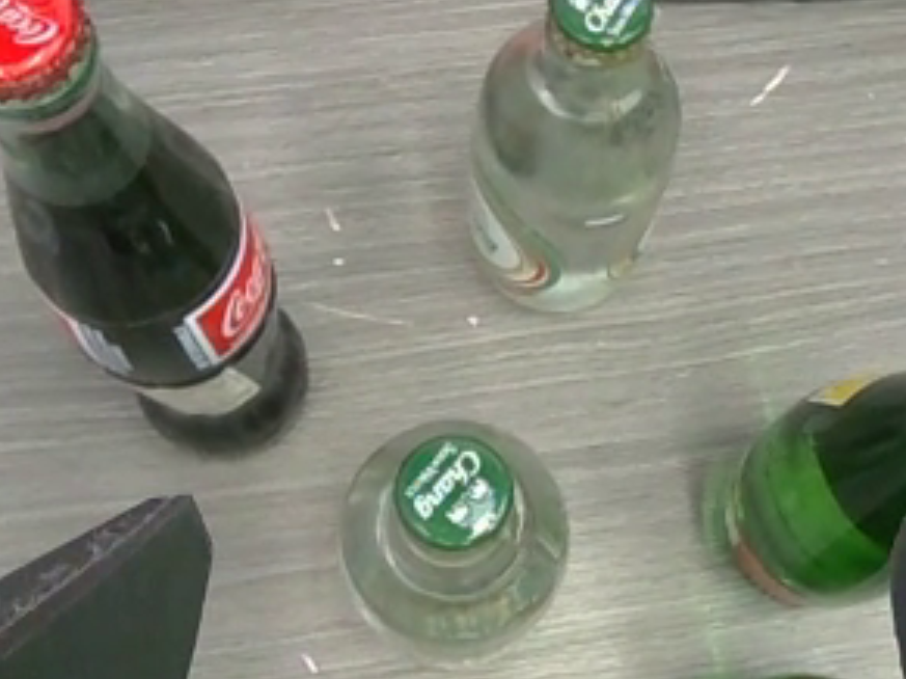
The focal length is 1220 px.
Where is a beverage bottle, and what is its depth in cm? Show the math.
Location: (138, 241)
Opposite edges: (25, 263), (198, 147)
Size in pixels = sqrt((198 - 25)^2 + (263 - 147)^2) = 208 px
Physical size ≈ 4.8 cm
Depth = focal length * physical size / size in pixels = 1220 * 4.8 / 208 = 28.2 cm
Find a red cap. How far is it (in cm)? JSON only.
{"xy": [7, 20], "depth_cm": 21.5}
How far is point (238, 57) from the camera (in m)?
0.487
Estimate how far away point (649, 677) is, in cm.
43.6
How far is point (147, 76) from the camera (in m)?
0.482
